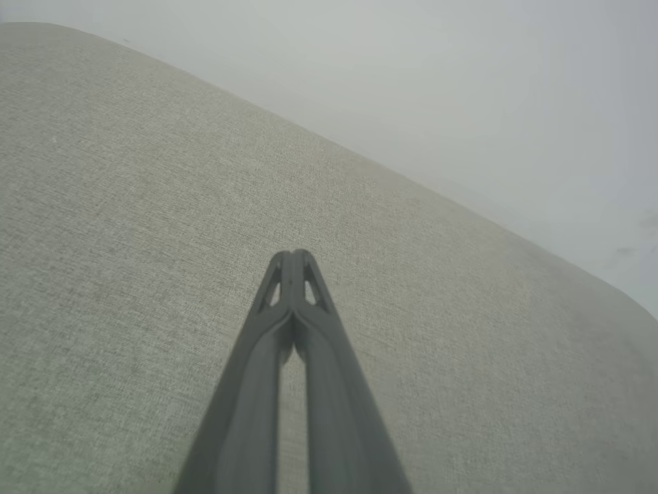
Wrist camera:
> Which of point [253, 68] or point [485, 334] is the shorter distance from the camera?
Point [485, 334], it seems.
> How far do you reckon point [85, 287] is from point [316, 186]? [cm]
~21.7 cm
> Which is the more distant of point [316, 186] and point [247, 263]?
point [316, 186]
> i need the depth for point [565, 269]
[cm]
Somewhere near 49.3 cm.
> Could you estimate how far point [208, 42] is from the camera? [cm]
56.1 cm, roughly.
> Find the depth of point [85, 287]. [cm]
Maybe 17.0 cm.
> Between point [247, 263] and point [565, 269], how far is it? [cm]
They're about 47.5 cm apart.
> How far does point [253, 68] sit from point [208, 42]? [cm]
Somewhere around 8.8 cm.
